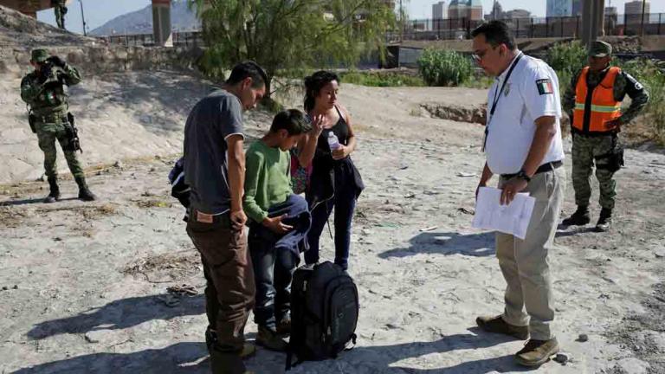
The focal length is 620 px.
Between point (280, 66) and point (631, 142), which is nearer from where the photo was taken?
point (631, 142)

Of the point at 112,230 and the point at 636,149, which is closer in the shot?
the point at 112,230

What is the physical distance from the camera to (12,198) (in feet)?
25.1

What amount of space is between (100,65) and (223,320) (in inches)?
408

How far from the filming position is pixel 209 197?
3.12 m

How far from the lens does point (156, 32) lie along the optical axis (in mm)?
27969

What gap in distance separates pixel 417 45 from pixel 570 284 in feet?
129

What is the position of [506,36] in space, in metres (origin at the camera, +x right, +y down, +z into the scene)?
(0.96, -0.82, 3.41)

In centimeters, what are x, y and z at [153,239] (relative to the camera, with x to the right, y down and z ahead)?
(-173, 51, 603)

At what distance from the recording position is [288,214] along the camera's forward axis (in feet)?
12.2

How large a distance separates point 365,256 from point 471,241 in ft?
3.62

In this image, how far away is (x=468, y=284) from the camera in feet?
16.0

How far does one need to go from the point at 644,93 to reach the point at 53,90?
6292mm

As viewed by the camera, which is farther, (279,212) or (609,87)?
(609,87)

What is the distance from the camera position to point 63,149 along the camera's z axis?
7402mm

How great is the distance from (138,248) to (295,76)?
29.6ft

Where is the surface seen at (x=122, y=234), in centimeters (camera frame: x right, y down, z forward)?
(-208, 47, 618)

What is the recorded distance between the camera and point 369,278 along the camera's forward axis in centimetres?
505

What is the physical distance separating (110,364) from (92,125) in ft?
25.2

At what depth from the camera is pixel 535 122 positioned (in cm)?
331

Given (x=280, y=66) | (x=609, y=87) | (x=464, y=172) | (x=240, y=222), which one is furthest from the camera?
(x=280, y=66)

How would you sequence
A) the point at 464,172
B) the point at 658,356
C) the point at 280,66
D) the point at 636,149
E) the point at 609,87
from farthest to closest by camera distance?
1. the point at 280,66
2. the point at 636,149
3. the point at 464,172
4. the point at 609,87
5. the point at 658,356

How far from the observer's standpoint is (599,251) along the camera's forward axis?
5.64m
